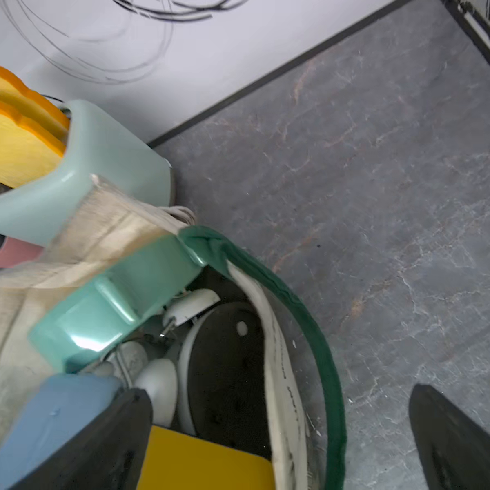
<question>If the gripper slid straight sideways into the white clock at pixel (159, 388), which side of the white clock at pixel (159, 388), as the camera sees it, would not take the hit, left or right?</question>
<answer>Left</answer>
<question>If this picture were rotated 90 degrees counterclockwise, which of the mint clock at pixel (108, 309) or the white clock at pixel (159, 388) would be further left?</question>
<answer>The mint clock</answer>
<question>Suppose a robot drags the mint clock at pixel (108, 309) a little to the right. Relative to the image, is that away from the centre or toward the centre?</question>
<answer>Toward the centre</answer>
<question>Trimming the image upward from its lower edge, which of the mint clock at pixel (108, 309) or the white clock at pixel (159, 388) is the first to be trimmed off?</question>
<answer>The white clock</answer>
